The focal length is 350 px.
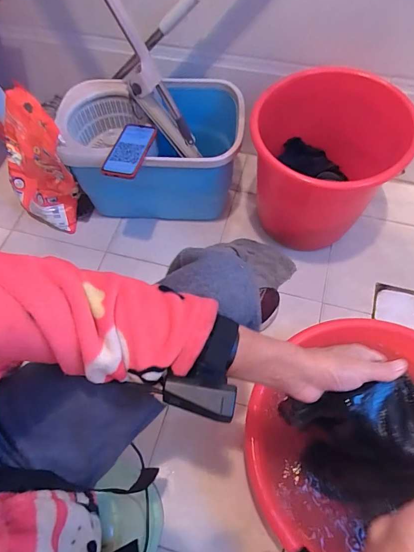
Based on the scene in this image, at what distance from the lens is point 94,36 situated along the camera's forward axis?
100.5 cm

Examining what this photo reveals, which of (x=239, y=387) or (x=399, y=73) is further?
(x=399, y=73)

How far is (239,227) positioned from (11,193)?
0.79 m

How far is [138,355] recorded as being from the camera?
31.9 centimetres

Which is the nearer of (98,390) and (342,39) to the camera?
(98,390)

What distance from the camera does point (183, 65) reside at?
3.409 ft

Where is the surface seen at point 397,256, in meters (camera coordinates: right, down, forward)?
(0.540, -0.054, 0.990)

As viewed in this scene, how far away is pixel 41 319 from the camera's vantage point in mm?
271

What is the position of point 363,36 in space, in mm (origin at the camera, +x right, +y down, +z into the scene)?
(364, -555, 844)

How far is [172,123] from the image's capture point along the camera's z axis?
95.2 cm

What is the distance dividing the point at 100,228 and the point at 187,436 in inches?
27.16

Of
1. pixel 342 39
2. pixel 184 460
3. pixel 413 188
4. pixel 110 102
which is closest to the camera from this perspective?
pixel 184 460

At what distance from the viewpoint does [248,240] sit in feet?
3.35

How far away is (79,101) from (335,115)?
2.220 ft

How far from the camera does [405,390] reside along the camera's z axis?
1.162 ft

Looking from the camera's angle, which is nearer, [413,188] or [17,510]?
[17,510]

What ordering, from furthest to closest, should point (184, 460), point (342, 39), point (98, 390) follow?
point (342, 39)
point (184, 460)
point (98, 390)

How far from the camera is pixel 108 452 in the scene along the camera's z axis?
447mm

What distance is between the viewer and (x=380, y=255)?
1.00 m

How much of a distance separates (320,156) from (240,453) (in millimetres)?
814

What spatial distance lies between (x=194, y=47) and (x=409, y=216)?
782 millimetres

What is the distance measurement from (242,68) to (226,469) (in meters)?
1.00

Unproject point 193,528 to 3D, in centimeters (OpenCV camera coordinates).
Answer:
(-2.7, 51.5, 68.1)
